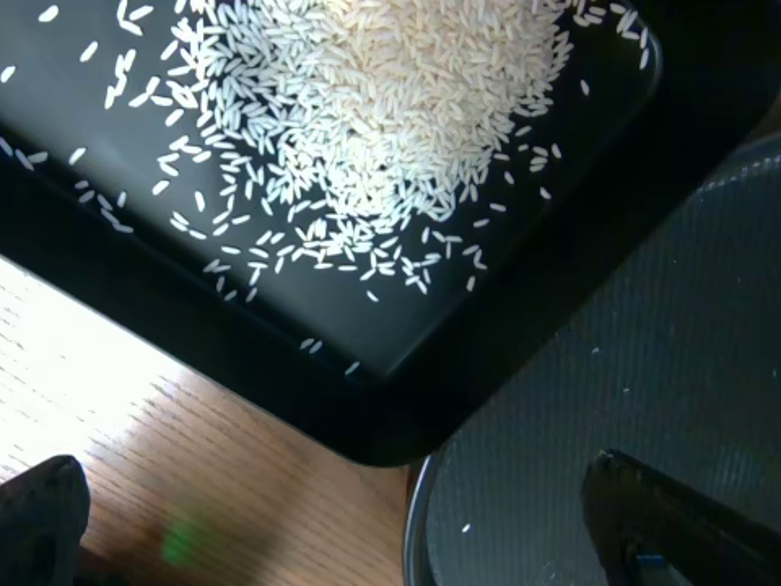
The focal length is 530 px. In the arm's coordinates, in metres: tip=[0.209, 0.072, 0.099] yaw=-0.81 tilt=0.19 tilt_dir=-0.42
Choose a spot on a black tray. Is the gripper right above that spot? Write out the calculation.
Black tray: at (646, 135)
Going straight down, the gripper lands at: (285, 276)
Gap right in the picture ≈ 0.129 m
Gap up in the picture ≈ 0.050 m
Picture right, in the arm's axes = (cos(yaw), sin(yaw)) = (cos(-0.81), sin(-0.81)) = (0.689, -0.724)
Picture up, in the arm's axes = (-sin(yaw), cos(yaw)) = (0.724, 0.689)
Move = gap right × picture right + gap up × picture up = 0.129 × (0.689, -0.724) + 0.050 × (0.724, 0.689) = (0.125, -0.059) m
Target = tip + move = (0.209, 0.072) + (0.125, -0.059) = (0.334, 0.013) m
Length of the move = √(0.125² + (-0.059)²) = 0.138 m
Lined up (within 0.02 m)? 0.138 ≥ 0.02, so no
